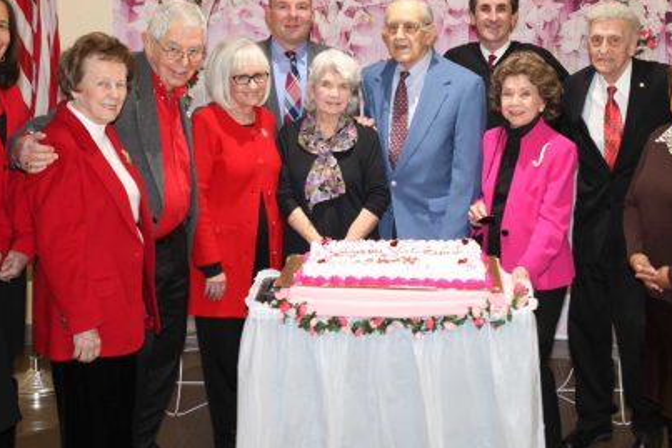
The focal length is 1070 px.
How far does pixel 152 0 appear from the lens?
232 inches

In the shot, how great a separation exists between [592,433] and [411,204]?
1301 mm

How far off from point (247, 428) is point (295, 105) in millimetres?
1740

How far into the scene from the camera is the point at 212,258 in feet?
13.7

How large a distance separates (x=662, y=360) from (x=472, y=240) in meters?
0.83

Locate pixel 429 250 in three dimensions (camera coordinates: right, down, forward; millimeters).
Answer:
(338, 96, 3868)

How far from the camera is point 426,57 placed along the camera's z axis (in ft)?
14.5

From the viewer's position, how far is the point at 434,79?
4349 mm

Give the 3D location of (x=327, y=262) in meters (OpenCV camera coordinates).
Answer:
(-0.03, 0.13, 3.69)

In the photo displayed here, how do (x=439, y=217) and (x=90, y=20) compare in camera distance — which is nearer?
(x=439, y=217)

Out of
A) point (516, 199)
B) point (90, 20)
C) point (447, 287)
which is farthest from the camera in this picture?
point (90, 20)

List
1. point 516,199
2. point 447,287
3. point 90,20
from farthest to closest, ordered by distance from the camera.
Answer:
point 90,20 > point 516,199 > point 447,287

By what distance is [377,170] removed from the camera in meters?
4.29

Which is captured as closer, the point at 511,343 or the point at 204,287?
the point at 511,343

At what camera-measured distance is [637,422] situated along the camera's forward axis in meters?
4.45

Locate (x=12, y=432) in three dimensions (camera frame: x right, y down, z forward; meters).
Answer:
(-1.08, 0.70, 3.78)

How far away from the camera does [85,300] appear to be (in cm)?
340

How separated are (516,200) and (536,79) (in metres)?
0.47

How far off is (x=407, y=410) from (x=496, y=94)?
1.33 m

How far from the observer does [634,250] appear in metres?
3.95

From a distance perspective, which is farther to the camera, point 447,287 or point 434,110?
point 434,110

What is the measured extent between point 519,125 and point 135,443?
6.36ft

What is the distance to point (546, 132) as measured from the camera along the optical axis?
402 cm
